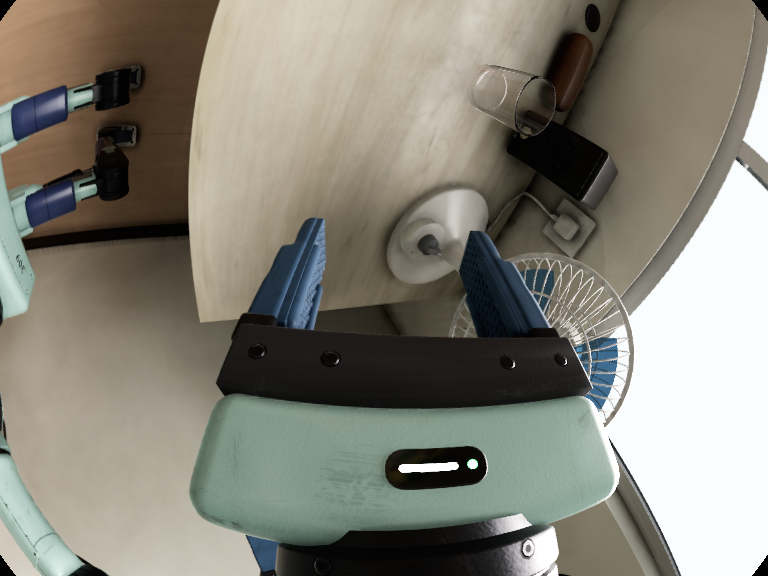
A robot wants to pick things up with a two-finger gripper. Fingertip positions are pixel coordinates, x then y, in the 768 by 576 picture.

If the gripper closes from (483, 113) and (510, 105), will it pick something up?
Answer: Yes

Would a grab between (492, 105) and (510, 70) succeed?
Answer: No

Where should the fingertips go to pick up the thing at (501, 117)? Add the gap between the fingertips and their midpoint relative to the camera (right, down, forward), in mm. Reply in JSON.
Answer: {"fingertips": [[493, 123], [521, 63]], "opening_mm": 88, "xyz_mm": [145, -228, 252]}

